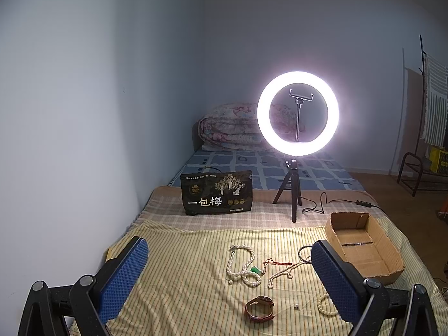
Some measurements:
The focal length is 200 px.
On a crowded shelf, which would be harder to squeeze into a gap, the black snack bag at pixel x=208, y=193 or the red-strapped watch? The black snack bag
Suppose the right arm holds the black snack bag at pixel x=208, y=193 and the left arm holds the red-strapped watch, each across its width. Which arm has its fingers closer together, right arm or left arm? Left arm
